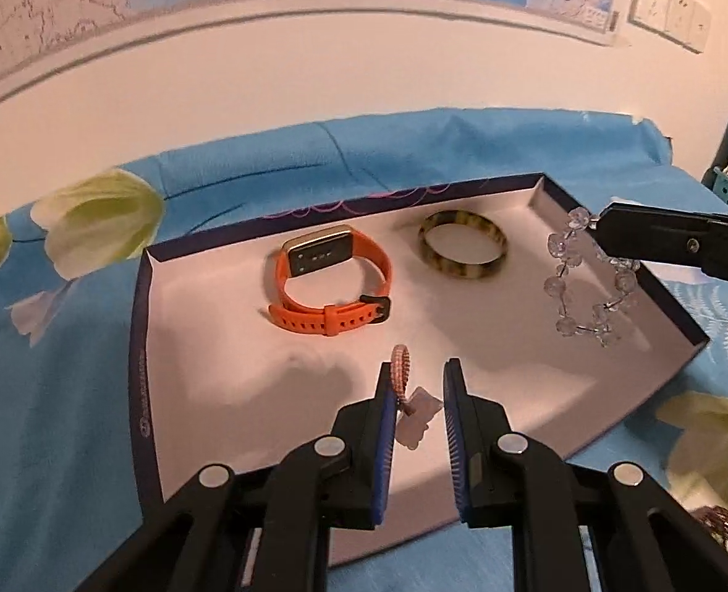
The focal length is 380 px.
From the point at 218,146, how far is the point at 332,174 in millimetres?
96

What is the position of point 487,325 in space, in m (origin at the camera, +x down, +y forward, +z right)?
(0.017, 0.206, 0.070)

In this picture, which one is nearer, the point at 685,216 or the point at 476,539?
the point at 685,216

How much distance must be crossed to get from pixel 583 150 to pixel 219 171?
0.397 metres

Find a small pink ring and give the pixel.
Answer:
(403, 371)

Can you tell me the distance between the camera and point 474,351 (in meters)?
0.195

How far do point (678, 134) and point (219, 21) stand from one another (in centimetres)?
74.7

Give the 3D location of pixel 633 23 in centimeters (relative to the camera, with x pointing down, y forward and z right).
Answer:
(-33.9, 28.8, 32.0)

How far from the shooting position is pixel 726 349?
18.4 cm

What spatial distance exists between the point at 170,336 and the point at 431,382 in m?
0.145

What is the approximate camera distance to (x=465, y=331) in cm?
20.3

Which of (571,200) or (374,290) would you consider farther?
(571,200)

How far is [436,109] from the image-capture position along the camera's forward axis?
0.315m

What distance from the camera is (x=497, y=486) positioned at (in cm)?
6.7

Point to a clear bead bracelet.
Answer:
(591, 279)

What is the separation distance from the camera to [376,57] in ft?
0.873

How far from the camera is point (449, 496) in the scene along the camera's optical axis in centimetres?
14.5

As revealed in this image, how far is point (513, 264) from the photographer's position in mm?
239

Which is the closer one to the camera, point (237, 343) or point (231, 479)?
point (231, 479)

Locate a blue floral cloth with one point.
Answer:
[31, 432]
